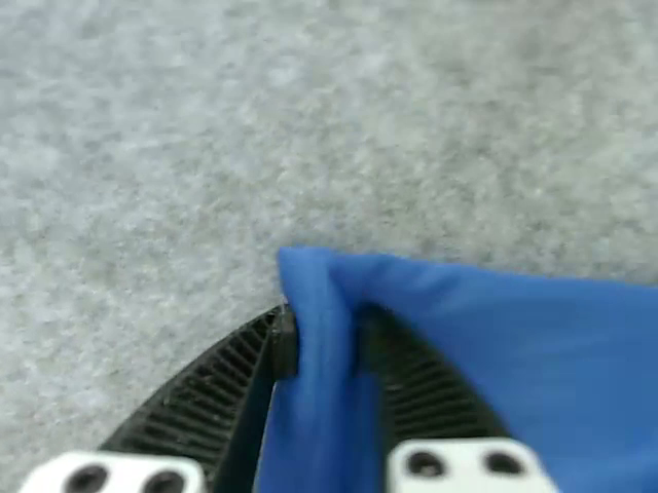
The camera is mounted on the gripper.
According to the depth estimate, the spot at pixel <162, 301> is 11.7 centimeters from the camera.
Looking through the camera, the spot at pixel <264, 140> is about 11.4 centimeters away.
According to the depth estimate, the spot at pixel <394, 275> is 12.2 centimeters from the camera.
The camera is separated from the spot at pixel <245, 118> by 11.2 centimeters.
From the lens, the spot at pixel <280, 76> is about 11.2 centimeters away.
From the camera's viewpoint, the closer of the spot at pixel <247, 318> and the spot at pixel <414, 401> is the spot at pixel <414, 401>.
